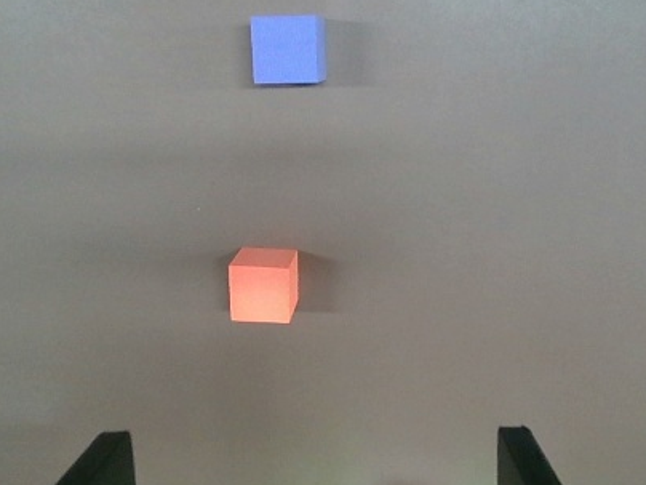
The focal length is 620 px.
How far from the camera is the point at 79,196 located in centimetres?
69.3

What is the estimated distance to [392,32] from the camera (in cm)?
59.3

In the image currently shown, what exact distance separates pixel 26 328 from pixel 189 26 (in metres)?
0.409

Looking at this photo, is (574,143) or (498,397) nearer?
(574,143)

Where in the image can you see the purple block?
[287, 48]

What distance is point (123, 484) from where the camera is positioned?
151 mm

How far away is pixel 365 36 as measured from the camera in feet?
1.960

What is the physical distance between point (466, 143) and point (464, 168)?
0.026 meters

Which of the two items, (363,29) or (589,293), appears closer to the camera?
(363,29)

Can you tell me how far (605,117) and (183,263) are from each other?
0.471 meters

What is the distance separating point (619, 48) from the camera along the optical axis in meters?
0.568

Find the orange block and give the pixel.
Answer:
(266,285)

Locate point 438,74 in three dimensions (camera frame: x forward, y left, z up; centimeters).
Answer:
(59.9, -11.5, 16.6)

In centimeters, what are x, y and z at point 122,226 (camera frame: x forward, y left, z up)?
(69.7, 22.1, 1.8)

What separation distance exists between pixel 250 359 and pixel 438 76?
14.98 inches

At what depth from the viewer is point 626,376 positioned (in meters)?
0.671

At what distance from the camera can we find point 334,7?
593 mm

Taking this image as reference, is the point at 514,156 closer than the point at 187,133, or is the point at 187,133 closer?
the point at 514,156

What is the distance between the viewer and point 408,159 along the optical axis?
0.630 meters
